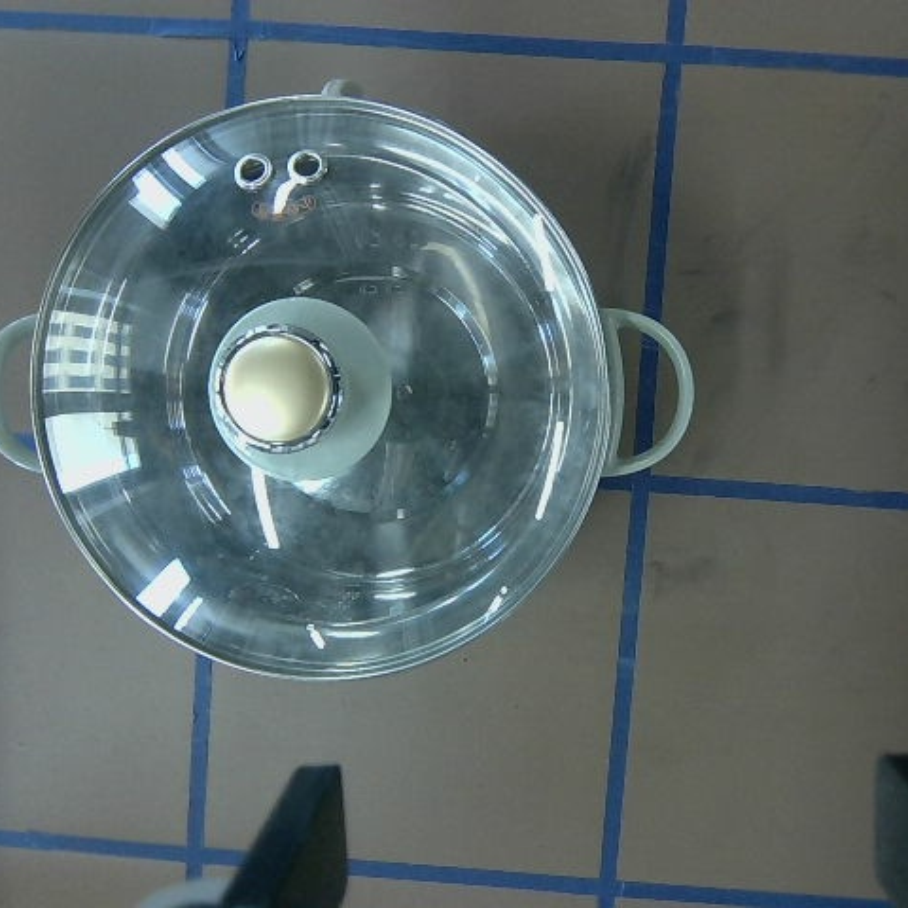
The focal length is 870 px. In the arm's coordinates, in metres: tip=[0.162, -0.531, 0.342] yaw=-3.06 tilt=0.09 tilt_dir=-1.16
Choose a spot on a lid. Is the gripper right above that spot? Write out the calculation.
Lid: at (320, 396)
Where the gripper would land: (579, 553)
Offset right in the image ≈ -0.092 m
Offset up in the image ≈ 0.079 m
Image right, in the arm's axes = (cos(yaw), sin(yaw)) = (cos(-3.06), sin(-3.06)) = (-0.997, -0.082)
Image up, in the arm's axes = (-sin(yaw), cos(yaw)) = (0.082, -0.997)
Move = offset right * image right + offset up * image up = -0.092 * (-0.997, -0.082) + 0.079 * (0.082, -0.997) = (0.098, -0.071) m
Target = tip + move = (0.162, -0.531) + (0.098, -0.071) = (0.260, -0.602) m
Length of the move = sqrt(0.098^2 + (-0.071)^2) = 0.121 m
Lined up (within 0.02 m)? 0.121 >= 0.02, so no
